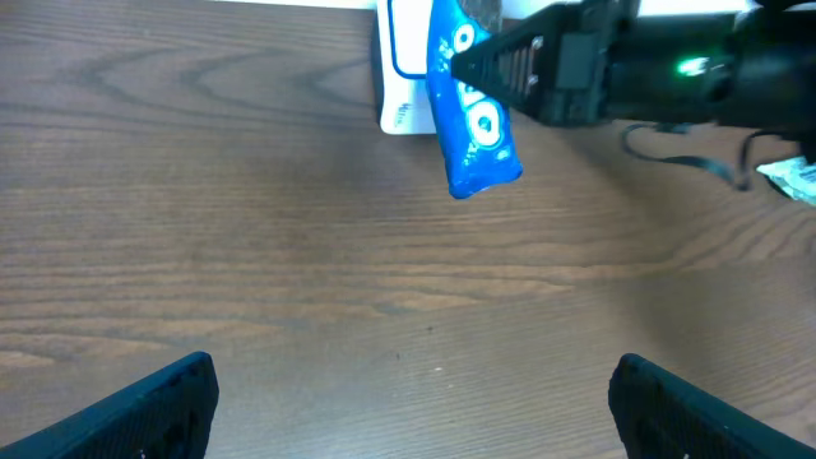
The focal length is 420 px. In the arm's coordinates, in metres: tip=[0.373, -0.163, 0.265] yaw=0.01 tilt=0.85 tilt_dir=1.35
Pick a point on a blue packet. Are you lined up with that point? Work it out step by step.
Blue packet: pixel (472, 119)
Spot straight below the gripper: (324, 385)
Gap right in the image ~ 0.076 m
Gap up in the image ~ 0.170 m
Image right, in the arm's axes = (cos(yaw), sin(yaw)) = (cos(0.01), sin(0.01)) = (1.000, 0.010)
Image up, in the arm's axes = (-sin(yaw), cos(yaw)) = (-0.010, 1.000)
Move = gap right * image right + gap up * image up = 0.076 * (1.000, 0.010) + 0.170 * (-0.010, 1.000) = (0.074, 0.171) m
Target = tip + move = (0.373, -0.163) + (0.074, 0.171) = (0.447, 0.008) m
Length of the move = sqrt(0.074**2 + 0.171**2) = 0.186 m
Lined up (within 0.02 m)? 0.186 >= 0.02, so no
